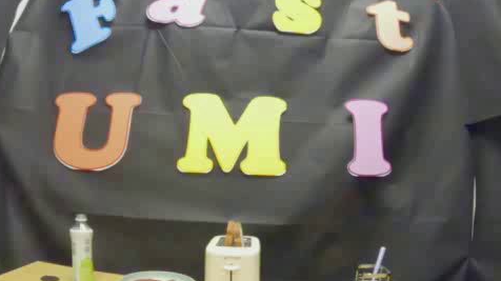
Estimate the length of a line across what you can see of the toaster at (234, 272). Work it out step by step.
Real size ≈ 12.2 cm
Endpoints: (205, 272), (258, 272)
Size in pixels = 258 − 205 = 53 px
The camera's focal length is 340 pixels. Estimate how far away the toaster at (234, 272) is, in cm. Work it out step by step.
Depth = focal length × real size / size in pixels = 340 × 12.2 / 53 = 78.3 cm
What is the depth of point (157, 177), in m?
1.049
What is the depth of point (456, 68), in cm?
116.1
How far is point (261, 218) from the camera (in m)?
1.070
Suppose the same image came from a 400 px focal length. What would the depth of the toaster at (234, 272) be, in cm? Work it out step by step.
Depth = focal length × real size / size in pixels = 400 × 12.2 / 53 = 92.1 cm
